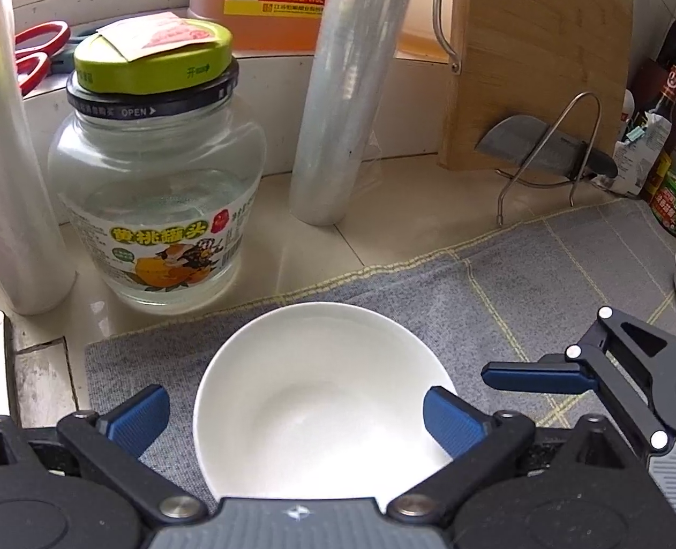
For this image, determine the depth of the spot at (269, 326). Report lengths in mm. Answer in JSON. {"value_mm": 173}
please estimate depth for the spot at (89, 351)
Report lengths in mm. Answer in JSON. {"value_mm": 192}
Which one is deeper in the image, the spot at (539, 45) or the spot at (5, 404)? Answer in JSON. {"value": "spot at (539, 45)"}
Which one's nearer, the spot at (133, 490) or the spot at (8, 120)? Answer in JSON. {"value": "spot at (133, 490)"}
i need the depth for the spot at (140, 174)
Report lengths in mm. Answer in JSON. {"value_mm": 151}
